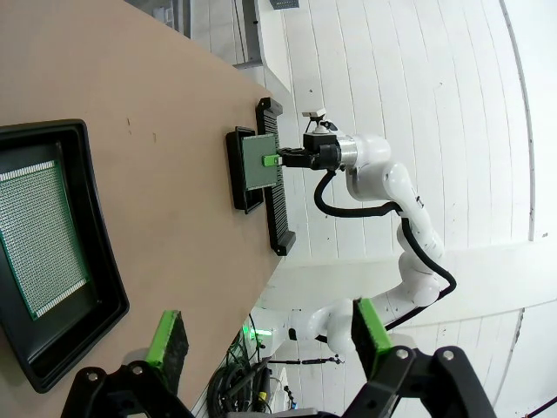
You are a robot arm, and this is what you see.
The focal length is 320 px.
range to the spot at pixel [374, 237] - 204.3 cm
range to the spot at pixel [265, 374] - 113.6 cm
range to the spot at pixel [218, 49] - 206.2 cm
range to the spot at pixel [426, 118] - 184.3 cm
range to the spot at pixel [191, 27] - 206.3 cm
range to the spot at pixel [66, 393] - 20.1 cm
